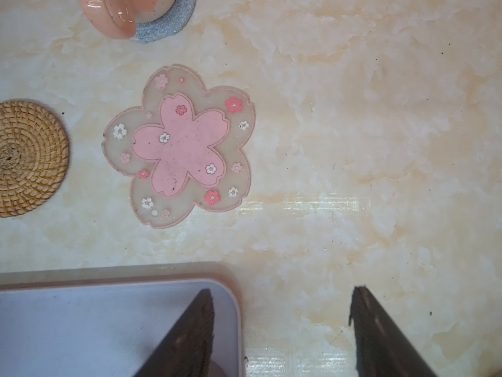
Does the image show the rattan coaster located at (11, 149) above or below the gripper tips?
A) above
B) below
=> A
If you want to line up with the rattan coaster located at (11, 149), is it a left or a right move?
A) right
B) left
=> B
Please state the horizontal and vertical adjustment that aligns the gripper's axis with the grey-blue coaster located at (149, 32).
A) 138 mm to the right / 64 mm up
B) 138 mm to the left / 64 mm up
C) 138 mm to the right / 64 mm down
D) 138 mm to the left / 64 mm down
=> B
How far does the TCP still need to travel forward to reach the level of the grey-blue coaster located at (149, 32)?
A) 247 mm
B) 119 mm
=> A
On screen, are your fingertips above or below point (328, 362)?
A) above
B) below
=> A
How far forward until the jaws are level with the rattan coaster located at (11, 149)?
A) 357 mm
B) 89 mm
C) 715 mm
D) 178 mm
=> D
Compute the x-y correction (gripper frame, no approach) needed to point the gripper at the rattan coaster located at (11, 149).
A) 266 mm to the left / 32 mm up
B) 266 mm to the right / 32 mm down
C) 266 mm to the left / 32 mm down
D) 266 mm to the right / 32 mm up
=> C
